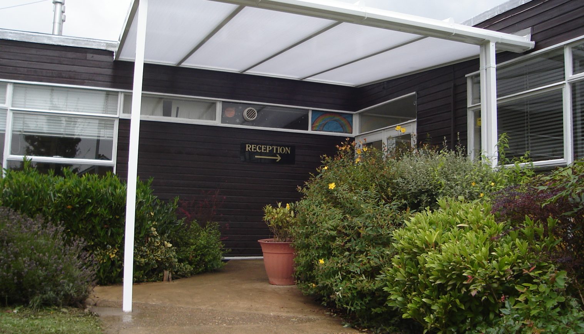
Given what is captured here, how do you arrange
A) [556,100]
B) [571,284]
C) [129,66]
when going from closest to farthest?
[571,284] < [556,100] < [129,66]

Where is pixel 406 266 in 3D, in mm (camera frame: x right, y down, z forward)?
(948, 819, 4023)

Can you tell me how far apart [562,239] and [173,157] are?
21.0 ft

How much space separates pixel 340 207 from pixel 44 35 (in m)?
5.67

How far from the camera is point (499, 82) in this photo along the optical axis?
680 centimetres

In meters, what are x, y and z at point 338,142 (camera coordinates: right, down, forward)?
(0.91, -0.48, 9.62)

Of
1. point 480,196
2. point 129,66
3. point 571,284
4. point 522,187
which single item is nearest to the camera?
point 571,284

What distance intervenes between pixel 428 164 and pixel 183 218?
3.45 metres

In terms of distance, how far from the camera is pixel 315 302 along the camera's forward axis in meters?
5.41

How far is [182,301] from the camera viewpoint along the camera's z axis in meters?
5.23

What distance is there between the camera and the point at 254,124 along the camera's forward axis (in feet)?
29.5

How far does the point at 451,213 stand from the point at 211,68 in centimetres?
540

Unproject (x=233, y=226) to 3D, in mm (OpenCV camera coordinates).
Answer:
(-1037, 1068, 8688)

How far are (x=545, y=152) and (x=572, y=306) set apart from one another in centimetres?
343

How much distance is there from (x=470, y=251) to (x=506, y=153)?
3.54 m

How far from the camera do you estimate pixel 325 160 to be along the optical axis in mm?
6098

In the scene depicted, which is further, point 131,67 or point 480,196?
point 131,67

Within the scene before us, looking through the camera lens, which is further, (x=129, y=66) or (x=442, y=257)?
(x=129, y=66)

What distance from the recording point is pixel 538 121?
627 cm

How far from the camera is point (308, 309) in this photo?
199 inches

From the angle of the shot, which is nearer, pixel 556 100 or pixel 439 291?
pixel 439 291

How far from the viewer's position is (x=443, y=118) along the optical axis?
7527 millimetres

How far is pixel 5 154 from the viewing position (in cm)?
758
